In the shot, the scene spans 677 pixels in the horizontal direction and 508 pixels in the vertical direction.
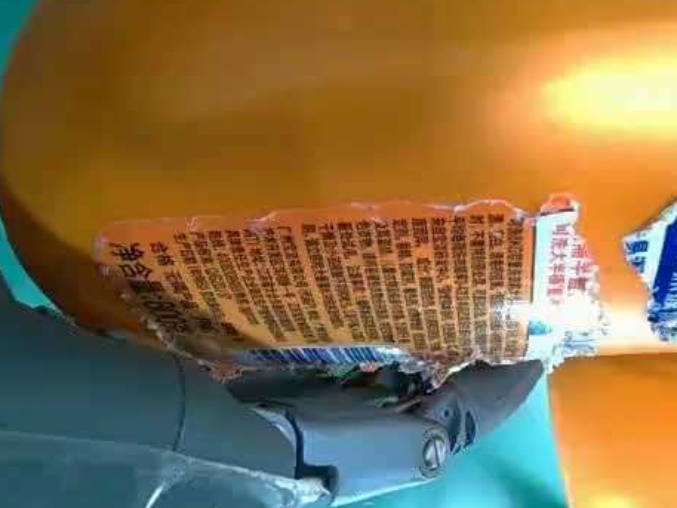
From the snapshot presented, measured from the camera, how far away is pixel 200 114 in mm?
92

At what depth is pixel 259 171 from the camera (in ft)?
0.31

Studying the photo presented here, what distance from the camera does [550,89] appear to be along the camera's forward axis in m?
0.08

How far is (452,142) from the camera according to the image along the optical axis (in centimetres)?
8.7

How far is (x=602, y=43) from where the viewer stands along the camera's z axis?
0.08 metres

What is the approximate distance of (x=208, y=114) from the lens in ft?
0.30

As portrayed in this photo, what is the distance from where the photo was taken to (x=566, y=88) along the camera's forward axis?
0.269 ft

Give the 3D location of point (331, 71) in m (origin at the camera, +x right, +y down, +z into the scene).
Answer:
(-0.001, -0.025, 0.087)

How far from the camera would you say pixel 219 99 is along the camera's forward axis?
0.297 feet

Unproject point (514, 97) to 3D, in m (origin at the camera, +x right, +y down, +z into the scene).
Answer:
(0.024, -0.021, 0.083)

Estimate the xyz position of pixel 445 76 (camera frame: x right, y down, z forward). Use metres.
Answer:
(0.014, -0.024, 0.084)

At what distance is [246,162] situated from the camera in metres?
0.09
